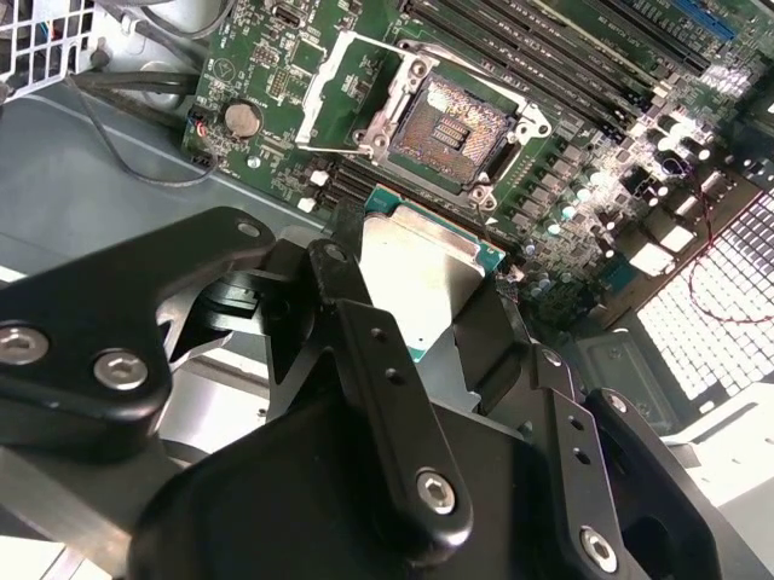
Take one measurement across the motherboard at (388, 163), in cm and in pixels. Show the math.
Physical span: about 31.3 cm
Edges: (202, 163), (714, 163)
Span in pixels = 714 - 202 = 512 px
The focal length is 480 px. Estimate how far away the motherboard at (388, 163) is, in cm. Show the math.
Depth = focal length * physical span / span in pixels = 480 * 31.3 / 512 = 29.3 cm
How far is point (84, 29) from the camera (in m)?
0.258
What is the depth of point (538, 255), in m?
0.334
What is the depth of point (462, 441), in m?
0.085
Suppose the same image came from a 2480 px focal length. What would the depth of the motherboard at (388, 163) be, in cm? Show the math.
Depth = focal length * physical span / span in pixels = 2480 * 31.3 / 512 = 151.6 cm
